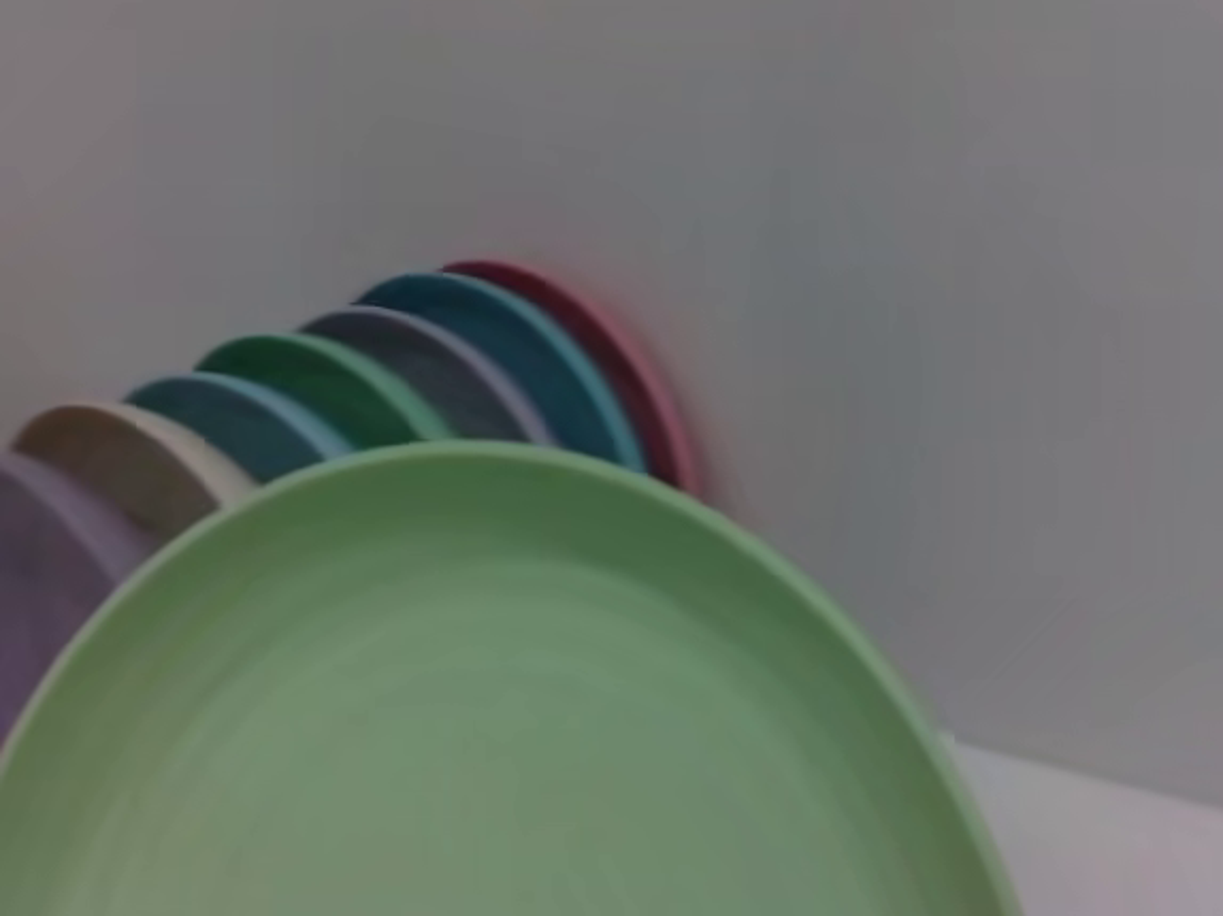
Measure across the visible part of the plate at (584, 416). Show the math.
Real size ≈ 10.4 cm
Edges: (404, 275), (634, 435)
Size in pixels = √((634 − 404)² + (435 − 275)²) = 280 px
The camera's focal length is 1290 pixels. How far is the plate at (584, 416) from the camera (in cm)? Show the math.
Depth = focal length × real size / size in pixels = 1290 × 10.4 / 280 = 47.9 cm
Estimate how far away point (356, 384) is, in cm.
40.9
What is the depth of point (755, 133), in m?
0.45
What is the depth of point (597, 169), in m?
0.48
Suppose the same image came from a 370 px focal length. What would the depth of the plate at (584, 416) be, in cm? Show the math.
Depth = focal length × real size / size in pixels = 370 × 10.4 / 280 = 13.7 cm
